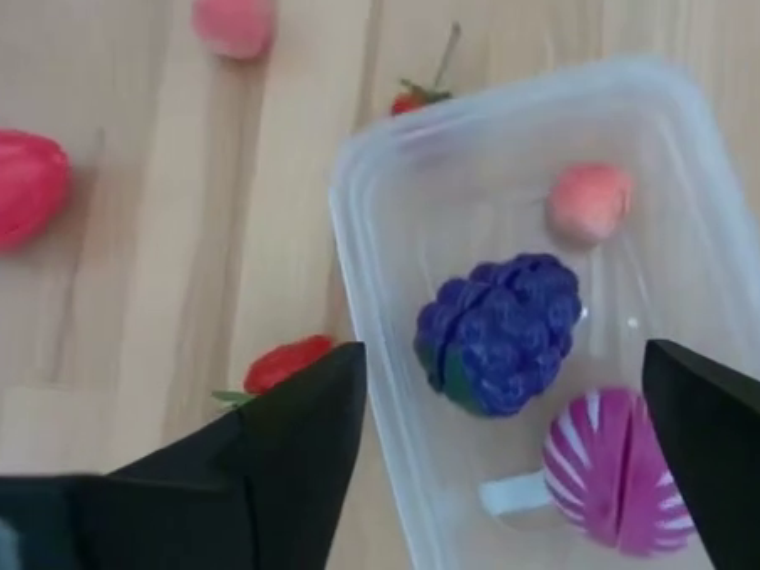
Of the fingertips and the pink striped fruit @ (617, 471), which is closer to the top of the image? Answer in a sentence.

The fingertips are nearer the top of the image than the pink striped fruit @ (617, 471).

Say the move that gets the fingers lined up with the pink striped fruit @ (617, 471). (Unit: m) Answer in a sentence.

In the wrist camera view, aligning the jaws with the pink striped fruit @ (617, 471) takes a move of 0.040 m to the right and 0.060 m down.

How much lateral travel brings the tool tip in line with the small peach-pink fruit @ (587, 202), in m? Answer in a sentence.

With respect to the gripper tips, the lateral displacement of the small peach-pink fruit @ (587, 202) is 0.037 m to the right.

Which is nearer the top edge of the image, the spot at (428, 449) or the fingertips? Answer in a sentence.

The fingertips are nearer the top of the image than the spot at (428, 449).

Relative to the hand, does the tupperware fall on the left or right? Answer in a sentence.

To center on the tupperware, the arm must translate right.

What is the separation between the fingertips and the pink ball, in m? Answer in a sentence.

The separation between the fingertips and the pink ball measures 0.187 m.

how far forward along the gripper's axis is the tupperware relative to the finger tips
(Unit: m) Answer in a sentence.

Only counting the approach direction, the tupperware is forward of the fingertip plane by 0.101 m.

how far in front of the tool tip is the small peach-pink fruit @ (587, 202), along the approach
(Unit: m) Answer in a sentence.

To be level with the small peach-pink fruit @ (587, 202), the gripper must still advance 0.091 m.

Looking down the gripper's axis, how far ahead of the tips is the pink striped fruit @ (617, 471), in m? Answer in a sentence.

Only counting the approach direction, the pink striped fruit @ (617, 471) is forward of the fingertip plane by 0.038 m.

